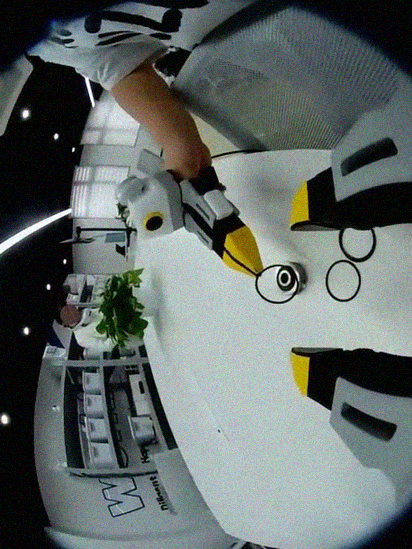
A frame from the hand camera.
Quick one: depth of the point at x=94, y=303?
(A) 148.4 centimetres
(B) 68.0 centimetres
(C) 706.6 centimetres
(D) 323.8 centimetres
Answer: D
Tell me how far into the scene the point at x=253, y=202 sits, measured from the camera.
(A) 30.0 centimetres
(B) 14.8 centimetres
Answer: A
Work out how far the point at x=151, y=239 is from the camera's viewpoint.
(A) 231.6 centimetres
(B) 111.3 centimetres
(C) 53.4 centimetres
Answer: B
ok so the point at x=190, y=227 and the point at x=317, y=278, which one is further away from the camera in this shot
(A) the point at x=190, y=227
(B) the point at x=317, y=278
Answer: A
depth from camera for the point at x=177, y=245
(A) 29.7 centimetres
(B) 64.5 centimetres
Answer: B
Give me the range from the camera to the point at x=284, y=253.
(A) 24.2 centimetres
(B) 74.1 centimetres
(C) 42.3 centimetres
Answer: A
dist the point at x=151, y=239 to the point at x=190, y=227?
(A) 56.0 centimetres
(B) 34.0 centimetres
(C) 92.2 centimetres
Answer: C
